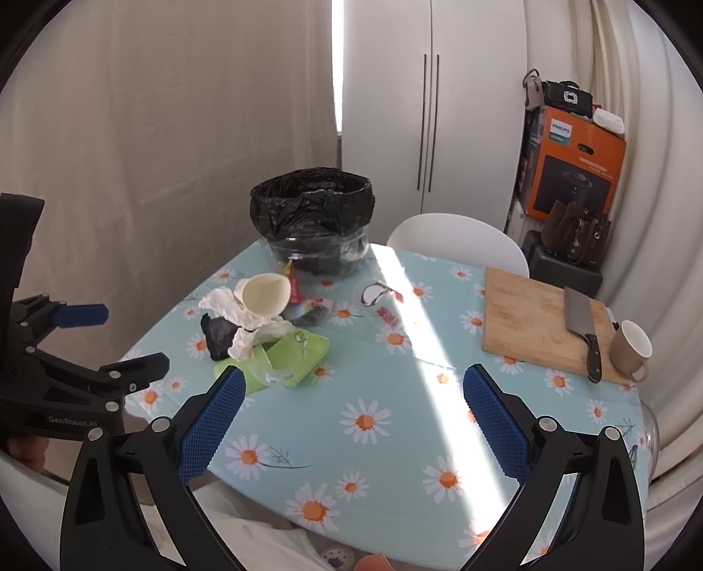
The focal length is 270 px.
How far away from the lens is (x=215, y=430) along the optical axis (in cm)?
8.2

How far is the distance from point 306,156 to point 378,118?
0.479 m

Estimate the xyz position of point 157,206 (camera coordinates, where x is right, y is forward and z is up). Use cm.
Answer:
(-51.5, 56.2, 23.0)

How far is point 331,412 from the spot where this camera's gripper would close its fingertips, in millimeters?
238

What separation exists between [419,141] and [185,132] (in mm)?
1126

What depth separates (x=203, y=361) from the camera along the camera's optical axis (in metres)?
0.389

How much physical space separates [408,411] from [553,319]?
35.6 cm

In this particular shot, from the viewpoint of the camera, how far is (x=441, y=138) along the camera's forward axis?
1.181 metres

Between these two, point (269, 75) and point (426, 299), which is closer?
point (426, 299)

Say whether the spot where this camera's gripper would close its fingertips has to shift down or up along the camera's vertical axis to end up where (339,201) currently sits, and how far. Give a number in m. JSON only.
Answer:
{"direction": "up", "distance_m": 0.185}

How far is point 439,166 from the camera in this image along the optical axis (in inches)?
50.32

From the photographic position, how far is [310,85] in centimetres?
97.2

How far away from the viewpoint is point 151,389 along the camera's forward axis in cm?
33.3

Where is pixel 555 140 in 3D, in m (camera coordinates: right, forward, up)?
(0.834, 0.732, 0.619)

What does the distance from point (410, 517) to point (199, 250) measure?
2.790 feet

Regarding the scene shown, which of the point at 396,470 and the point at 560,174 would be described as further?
the point at 560,174

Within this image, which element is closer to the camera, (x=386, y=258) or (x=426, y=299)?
(x=426, y=299)

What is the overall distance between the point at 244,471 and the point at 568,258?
119.5cm

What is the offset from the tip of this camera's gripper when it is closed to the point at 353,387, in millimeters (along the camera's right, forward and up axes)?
(4, 234, -96)

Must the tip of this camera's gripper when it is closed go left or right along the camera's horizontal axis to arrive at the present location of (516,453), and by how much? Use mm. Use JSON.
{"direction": "right", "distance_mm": 52}

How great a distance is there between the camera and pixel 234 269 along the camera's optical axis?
0.594 meters

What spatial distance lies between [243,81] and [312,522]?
3.647 feet

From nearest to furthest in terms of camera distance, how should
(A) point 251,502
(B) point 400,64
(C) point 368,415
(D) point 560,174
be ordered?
(A) point 251,502 < (C) point 368,415 < (D) point 560,174 < (B) point 400,64

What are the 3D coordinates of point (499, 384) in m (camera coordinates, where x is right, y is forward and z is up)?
(0.227, 0.350, -0.141)

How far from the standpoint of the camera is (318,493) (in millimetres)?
243

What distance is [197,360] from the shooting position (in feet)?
1.275

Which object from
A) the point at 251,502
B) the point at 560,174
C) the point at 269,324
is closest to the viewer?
the point at 251,502
